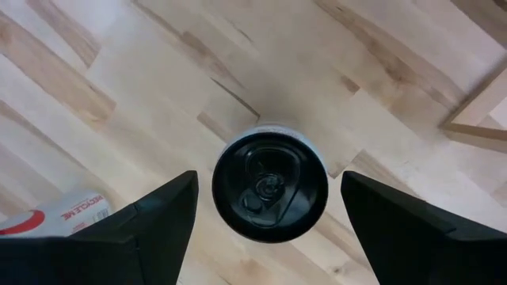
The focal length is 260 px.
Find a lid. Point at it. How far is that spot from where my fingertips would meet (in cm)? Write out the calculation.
Where the fingertips would meet: at (277, 184), depth ≈ 10.9 cm
Lid: at (270, 178), depth ≈ 12.1 cm
Forward = object depth - fingertip depth = 12.1 - 10.9 = 1.2 cm
Right of the fingertips ≈ -0.2 cm
Down from the fingertips ≈ -0.1 cm
Distance = √(forward² + right² + down²) = √(1.2² + (-0.2)² + (-0.1)²) = 1.2 cm
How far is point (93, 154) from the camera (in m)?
0.298
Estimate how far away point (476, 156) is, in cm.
25.4
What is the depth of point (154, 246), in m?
0.067
